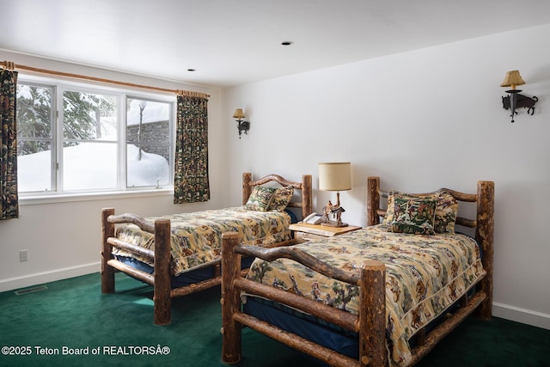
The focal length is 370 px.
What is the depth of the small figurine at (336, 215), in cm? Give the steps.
Edge pixels: (330, 200), (330, 225)
True size ≈ 27.5 cm
Size in the image = 225 − 200 = 25 px
Depth = focal length × true size ÷ size in the image = 370 × 27.5 ÷ 25 = 407.0 cm
